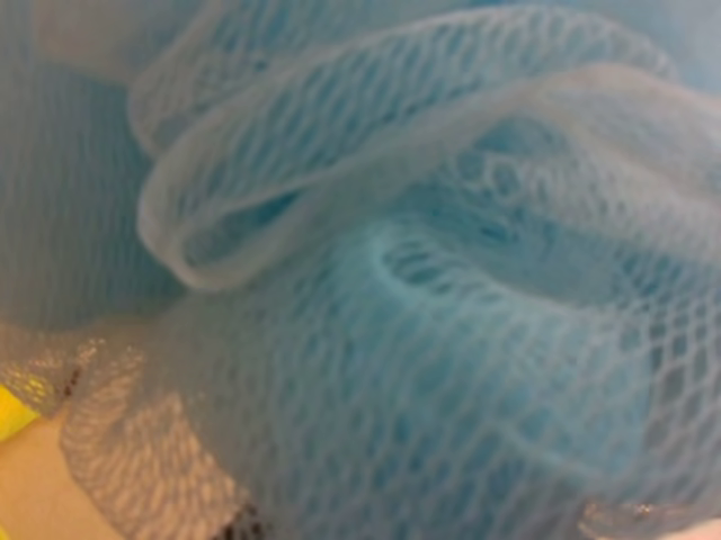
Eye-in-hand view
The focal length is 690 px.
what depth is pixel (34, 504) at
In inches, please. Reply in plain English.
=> Its depth is about 16.4 in.
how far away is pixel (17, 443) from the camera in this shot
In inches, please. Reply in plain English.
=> 17.4 in or so.
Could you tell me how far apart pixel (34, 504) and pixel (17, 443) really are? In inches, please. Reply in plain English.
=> About 1.8 in, straight-line.
